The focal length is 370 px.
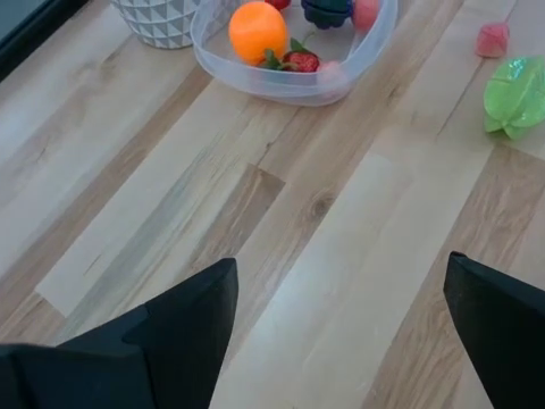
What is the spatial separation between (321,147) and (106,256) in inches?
8.00

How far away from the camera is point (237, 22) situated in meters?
0.32

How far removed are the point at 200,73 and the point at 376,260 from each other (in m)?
0.26

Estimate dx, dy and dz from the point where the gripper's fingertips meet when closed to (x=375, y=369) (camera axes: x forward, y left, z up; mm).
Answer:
(130, -49, -90)

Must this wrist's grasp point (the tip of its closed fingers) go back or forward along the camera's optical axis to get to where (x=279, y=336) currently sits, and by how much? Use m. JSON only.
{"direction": "forward", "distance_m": 0.152}

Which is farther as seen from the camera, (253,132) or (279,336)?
(253,132)

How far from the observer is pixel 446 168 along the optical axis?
0.28 meters

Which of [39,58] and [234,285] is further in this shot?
[39,58]

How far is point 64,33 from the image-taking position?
0.46 m

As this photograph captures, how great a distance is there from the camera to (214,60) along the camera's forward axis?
0.32 metres

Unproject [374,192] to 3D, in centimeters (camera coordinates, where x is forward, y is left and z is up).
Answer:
(28.9, -8.2, 1.0)

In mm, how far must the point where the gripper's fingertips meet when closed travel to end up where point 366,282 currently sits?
166

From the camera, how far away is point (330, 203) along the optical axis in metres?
0.29

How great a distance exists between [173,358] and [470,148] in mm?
292

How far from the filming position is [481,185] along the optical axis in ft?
0.89

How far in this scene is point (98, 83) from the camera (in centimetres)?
40.8

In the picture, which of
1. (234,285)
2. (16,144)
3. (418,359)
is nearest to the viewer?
(234,285)

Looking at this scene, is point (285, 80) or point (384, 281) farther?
point (285, 80)

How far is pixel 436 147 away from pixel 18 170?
1.285 ft

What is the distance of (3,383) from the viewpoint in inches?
1.52

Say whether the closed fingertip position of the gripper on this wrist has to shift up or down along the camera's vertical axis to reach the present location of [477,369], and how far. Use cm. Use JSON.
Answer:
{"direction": "down", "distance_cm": 2.0}

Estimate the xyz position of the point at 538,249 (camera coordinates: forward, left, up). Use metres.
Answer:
(0.244, -0.190, -0.032)

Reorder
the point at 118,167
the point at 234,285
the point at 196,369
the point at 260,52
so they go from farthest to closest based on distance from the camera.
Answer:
the point at 118,167 → the point at 260,52 → the point at 234,285 → the point at 196,369

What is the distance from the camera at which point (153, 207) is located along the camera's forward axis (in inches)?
12.90

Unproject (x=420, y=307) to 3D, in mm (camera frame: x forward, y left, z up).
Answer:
(247, -103, -72)

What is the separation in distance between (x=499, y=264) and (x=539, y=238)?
0.04 m

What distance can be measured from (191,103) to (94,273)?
0.581ft
